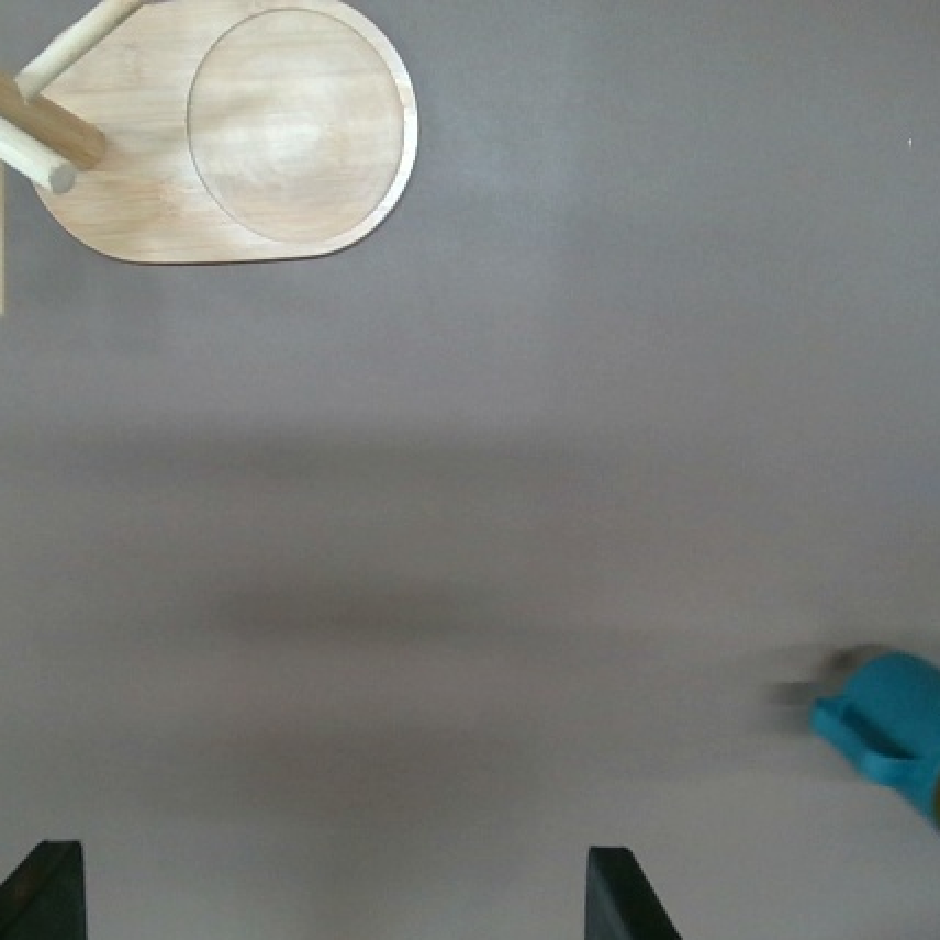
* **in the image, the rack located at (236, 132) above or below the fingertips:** above
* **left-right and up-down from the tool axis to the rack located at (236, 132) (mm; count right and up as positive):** -77, 257
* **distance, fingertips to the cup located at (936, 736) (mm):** 434
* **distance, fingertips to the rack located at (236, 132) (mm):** 422
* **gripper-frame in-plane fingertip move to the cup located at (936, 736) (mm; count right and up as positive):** 309, -74
